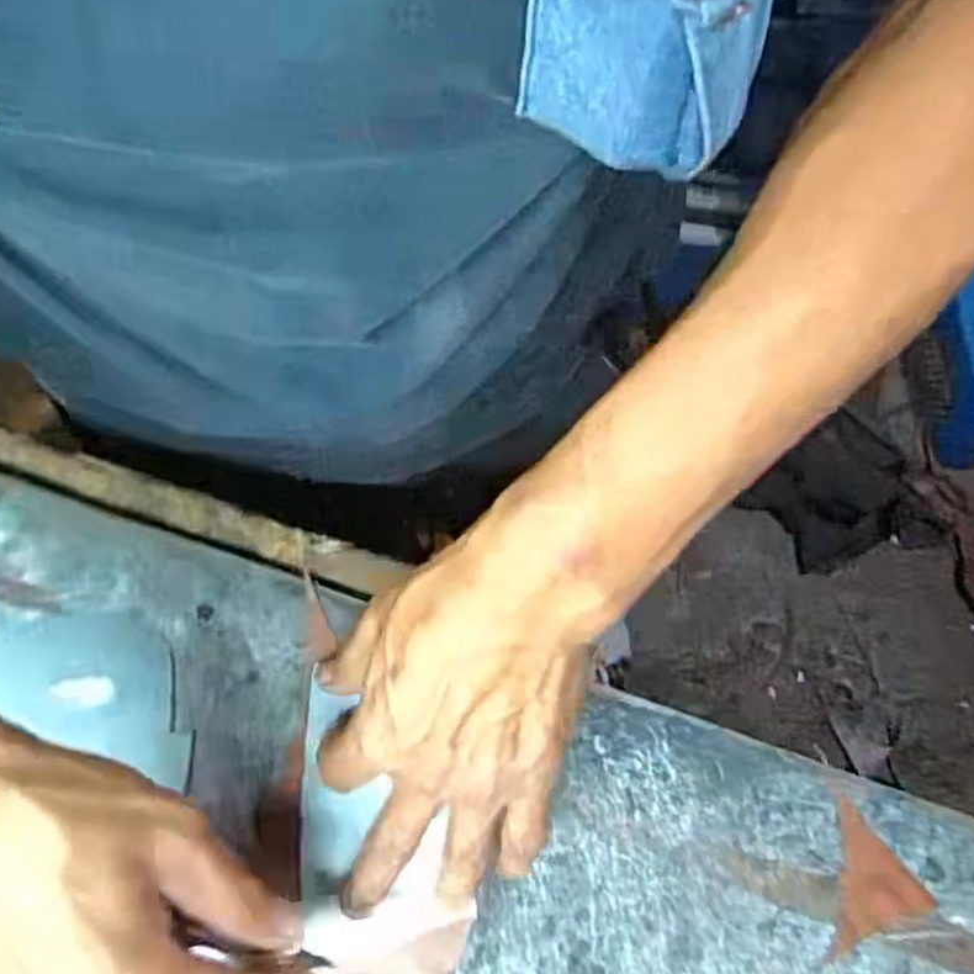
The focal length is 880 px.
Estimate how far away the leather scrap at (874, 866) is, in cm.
36.9
